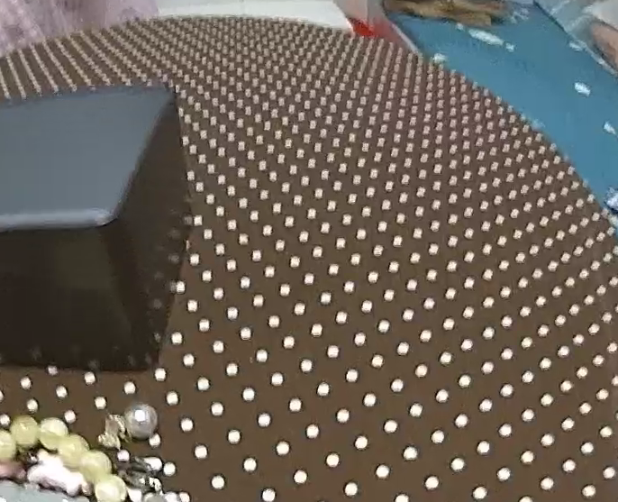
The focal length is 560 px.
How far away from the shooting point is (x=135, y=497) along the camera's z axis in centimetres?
14.8

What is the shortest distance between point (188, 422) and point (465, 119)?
26.9 cm

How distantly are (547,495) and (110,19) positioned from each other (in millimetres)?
1379

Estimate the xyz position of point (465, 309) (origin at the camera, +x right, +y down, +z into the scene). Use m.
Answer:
(0.064, 0.022, 0.223)

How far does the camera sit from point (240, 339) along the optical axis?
0.204 meters

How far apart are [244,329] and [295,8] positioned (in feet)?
5.079

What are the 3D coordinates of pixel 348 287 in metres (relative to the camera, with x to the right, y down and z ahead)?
(0.016, 0.015, 0.230)

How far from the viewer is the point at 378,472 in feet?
0.546

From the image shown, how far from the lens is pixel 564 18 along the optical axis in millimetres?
1536

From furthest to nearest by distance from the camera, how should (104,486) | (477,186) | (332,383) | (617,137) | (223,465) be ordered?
(617,137), (477,186), (332,383), (223,465), (104,486)

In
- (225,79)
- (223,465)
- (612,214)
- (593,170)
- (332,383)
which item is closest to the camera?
(223,465)

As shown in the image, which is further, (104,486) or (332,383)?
(332,383)

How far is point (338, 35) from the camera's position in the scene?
1.498 feet

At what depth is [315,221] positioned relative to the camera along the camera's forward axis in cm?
25.8

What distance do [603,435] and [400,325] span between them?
0.090 m

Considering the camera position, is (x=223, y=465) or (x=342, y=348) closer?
(x=223, y=465)

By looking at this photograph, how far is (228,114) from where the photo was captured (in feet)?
1.106

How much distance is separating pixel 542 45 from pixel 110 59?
1316 mm

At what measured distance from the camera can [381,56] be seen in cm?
42.4

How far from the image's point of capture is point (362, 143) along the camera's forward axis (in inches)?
12.40

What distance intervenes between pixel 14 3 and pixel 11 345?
88.1 cm

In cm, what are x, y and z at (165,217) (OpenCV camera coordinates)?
(-5.2, -1.3, 20.2)

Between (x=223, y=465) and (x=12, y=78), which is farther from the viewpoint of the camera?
(x=12, y=78)
